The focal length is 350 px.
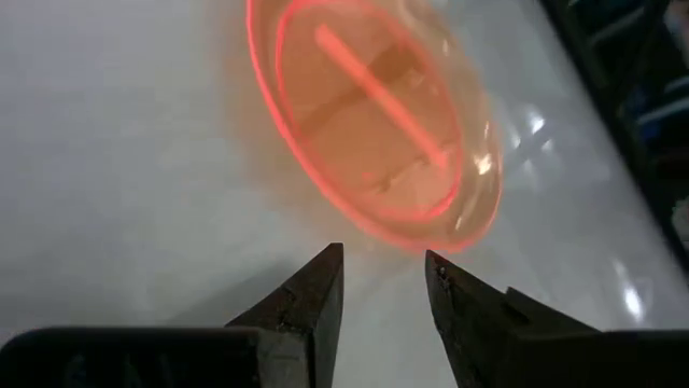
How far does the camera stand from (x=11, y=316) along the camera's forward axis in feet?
0.246

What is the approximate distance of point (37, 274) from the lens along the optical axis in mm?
79

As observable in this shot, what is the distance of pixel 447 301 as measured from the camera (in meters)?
0.086

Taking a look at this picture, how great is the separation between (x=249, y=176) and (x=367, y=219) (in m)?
0.055

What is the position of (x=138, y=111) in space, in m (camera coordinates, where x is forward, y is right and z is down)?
(0.106, -0.064, -0.026)

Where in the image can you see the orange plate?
[370,119]

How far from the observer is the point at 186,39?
12.7cm

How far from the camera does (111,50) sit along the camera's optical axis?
0.353ft

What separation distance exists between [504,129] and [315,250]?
0.681ft

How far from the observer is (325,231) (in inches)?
5.29

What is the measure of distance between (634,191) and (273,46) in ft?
1.686

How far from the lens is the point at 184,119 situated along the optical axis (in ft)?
0.376

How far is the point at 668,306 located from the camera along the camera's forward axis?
14.55 inches

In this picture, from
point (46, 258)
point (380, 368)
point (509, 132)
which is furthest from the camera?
point (509, 132)

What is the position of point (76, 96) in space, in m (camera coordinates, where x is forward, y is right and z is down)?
(0.097, -0.076, -0.028)

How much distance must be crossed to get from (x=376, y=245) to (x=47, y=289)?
107 mm

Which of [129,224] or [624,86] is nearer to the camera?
[129,224]

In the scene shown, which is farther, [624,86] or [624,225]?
[624,86]
